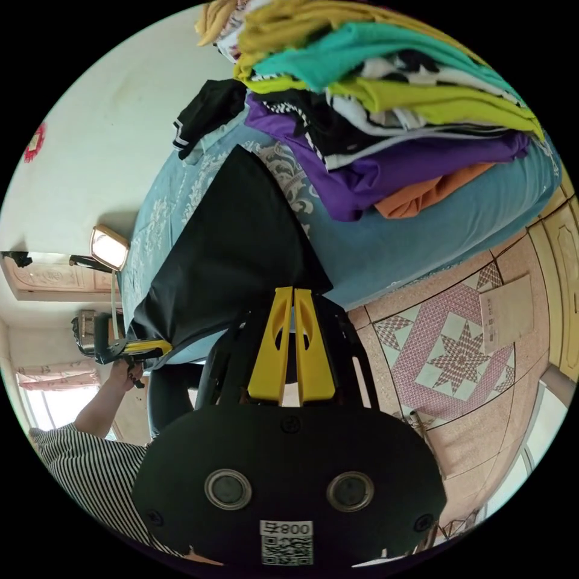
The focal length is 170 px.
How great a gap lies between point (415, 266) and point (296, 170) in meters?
0.25

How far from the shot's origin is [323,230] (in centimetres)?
22.8

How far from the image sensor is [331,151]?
11.7 cm

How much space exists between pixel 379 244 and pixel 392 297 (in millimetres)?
671

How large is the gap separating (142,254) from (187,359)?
665 mm

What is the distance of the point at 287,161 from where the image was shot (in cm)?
25.4

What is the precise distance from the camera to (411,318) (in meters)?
0.70

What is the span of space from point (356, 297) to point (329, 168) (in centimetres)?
18.4

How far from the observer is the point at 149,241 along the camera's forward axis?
25.62 inches

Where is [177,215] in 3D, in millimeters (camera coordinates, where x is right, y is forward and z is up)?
(-405, 477, 277)

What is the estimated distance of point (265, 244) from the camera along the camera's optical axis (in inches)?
10.53

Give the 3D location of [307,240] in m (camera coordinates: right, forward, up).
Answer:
(0.022, 0.237, 0.078)

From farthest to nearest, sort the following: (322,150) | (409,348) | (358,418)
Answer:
1. (409,348)
2. (322,150)
3. (358,418)

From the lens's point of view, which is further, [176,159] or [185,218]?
[176,159]

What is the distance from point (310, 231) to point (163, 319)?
0.53 m

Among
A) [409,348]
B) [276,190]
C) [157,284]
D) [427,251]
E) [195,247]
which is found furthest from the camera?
[409,348]

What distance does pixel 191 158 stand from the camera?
411mm

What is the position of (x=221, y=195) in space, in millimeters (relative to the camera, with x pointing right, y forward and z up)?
(-155, 316, 216)

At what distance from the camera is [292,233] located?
242mm

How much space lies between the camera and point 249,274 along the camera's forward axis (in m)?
0.28

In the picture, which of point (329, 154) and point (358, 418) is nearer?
point (358, 418)

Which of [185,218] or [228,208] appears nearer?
[228,208]

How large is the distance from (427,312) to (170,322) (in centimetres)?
104.3
